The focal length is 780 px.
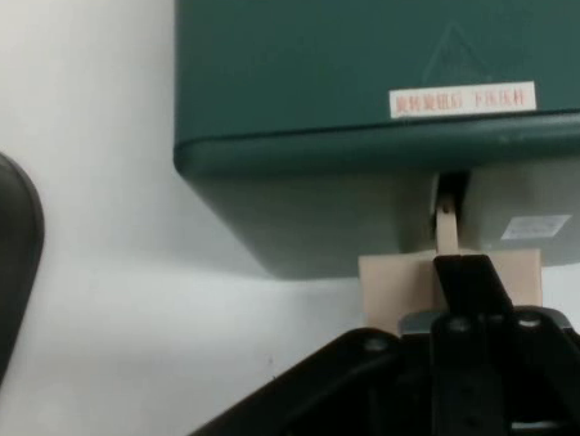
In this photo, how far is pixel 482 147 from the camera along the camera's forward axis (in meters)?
0.158

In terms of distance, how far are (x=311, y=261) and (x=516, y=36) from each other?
12.5 centimetres

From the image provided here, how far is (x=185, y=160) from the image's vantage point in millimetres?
168

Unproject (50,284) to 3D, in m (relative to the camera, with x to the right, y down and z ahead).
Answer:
(-0.097, 0.027, 0.325)

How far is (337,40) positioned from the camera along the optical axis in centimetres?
16.5

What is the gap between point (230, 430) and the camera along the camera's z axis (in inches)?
4.73

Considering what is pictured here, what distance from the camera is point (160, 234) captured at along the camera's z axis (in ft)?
1.061

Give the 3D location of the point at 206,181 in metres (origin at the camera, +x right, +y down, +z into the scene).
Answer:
(-0.018, -0.008, 0.171)

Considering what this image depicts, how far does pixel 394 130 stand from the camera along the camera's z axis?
15.9 cm

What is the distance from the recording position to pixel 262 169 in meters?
0.166

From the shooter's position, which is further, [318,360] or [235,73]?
[235,73]

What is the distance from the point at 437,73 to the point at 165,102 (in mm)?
198

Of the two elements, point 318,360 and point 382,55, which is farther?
point 382,55

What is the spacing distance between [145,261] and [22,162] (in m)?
0.072

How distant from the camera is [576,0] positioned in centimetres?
16.1

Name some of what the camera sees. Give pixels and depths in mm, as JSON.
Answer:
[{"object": "lever", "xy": [452, 277], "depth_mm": 179}]

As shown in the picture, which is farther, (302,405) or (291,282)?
(291,282)
